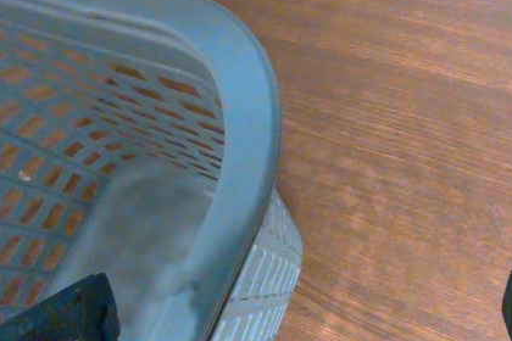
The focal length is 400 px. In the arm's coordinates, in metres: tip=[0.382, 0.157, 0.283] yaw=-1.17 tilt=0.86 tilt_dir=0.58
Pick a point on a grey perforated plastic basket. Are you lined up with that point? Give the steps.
Grey perforated plastic basket: at (100, 113)
Going straight down, the gripper lands at: (378, 309)
Gap right in the image ~ -0.205 m
Gap up in the image ~ 0.144 m
Image right, in the arm's axes = (cos(yaw), sin(yaw)) = (cos(-1.17), sin(-1.17)) = (0.390, -0.921)
Image up, in the arm's axes = (-sin(yaw), cos(yaw)) = (0.921, 0.390)
Move = gap right * image right + gap up * image up = -0.205 * (0.390, -0.921) + 0.144 * (0.921, 0.390) = (0.053, 0.245) m
Target = tip + move = (0.382, 0.157) + (0.053, 0.245) = (0.435, 0.402) m
Length of the move = sqrt(0.053**2 + 0.245**2) = 0.251 m
Lined up (within 0.02 m)? 0.251 >= 0.02, so no
